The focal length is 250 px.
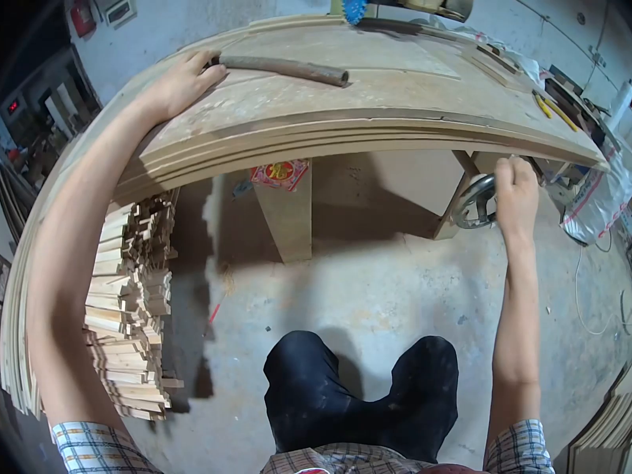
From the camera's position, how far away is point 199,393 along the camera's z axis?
0.777 meters

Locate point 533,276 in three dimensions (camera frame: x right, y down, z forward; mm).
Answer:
(303, 49, 238)

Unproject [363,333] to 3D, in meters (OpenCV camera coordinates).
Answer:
(0.183, 0.376, 0.892)

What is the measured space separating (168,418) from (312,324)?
0.820m

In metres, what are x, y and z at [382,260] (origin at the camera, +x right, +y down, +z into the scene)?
(0.289, 0.102, 1.042)

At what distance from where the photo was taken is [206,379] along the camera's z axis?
2.671 ft

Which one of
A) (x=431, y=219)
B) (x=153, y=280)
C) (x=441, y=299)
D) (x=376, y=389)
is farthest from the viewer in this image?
(x=431, y=219)

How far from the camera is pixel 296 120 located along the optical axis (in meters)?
0.210

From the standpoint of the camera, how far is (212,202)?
1263mm

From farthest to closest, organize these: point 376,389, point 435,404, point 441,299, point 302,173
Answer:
point 441,299 > point 376,389 > point 302,173 > point 435,404

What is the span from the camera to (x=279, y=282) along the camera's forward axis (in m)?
1.005

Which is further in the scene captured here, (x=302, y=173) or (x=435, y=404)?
(x=302, y=173)

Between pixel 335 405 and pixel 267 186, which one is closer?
pixel 335 405

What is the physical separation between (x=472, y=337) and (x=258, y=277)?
0.979 metres

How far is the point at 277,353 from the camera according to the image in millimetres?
535

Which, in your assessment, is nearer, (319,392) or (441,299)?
(319,392)

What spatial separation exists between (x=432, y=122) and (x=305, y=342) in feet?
1.627

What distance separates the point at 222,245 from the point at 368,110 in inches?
41.54

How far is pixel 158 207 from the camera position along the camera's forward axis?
77.0cm

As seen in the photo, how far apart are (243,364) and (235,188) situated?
90.4cm

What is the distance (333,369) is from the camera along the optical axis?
50.2 cm

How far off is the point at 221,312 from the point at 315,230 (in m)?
0.589

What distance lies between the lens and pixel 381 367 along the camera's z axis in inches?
31.99
